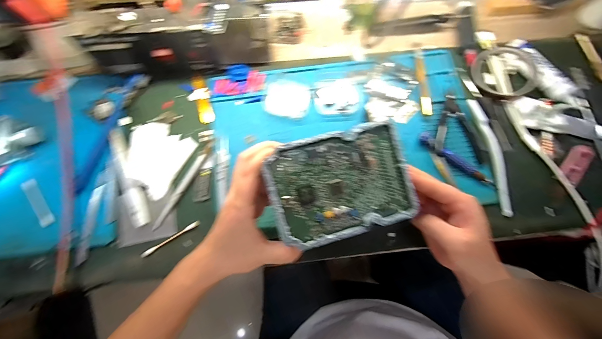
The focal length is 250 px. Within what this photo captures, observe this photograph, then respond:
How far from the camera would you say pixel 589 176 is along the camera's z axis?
36.8 centimetres

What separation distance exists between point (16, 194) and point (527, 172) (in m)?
0.690

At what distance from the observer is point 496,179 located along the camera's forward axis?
0.347m

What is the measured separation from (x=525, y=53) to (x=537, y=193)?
0.211 metres

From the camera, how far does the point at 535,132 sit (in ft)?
1.206

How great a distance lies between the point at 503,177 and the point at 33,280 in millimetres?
618

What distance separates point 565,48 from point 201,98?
1.924 ft

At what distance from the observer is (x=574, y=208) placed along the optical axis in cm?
34.0

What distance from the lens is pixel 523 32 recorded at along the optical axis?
0.414 m

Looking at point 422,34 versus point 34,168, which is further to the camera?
point 422,34

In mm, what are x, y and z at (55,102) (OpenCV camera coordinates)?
(-359, -98, 371)

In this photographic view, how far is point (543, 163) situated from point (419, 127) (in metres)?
0.174

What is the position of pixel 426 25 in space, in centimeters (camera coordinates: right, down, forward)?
(20.5, -23.6, 41.4)

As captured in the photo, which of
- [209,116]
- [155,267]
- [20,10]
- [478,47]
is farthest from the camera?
[478,47]

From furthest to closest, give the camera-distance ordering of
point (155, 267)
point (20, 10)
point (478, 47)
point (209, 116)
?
point (478, 47)
point (209, 116)
point (155, 267)
point (20, 10)

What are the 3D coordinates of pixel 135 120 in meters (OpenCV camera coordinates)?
(-0.242, -0.072, 0.370)

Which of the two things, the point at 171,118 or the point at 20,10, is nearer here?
the point at 20,10

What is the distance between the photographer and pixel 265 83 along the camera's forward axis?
38.0 cm

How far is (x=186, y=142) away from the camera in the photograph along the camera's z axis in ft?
1.186

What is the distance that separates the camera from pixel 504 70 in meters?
0.390

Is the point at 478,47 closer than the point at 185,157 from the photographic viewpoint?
No

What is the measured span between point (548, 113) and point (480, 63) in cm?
11.6

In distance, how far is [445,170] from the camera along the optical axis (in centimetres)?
35.0
